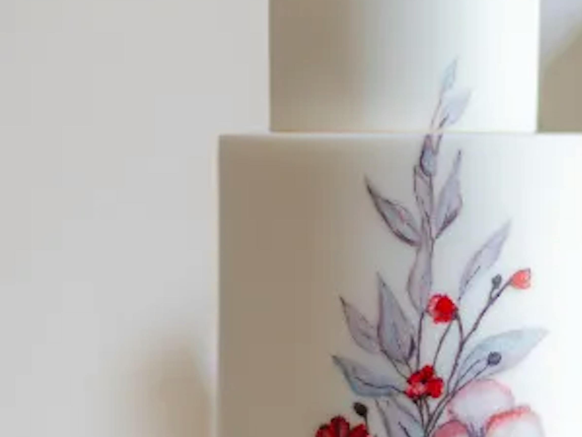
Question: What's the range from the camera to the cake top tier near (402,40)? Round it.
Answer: 151 centimeters

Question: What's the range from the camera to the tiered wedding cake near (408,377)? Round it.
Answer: 151 centimeters

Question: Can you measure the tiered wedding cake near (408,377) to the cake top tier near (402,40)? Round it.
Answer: 14 centimeters

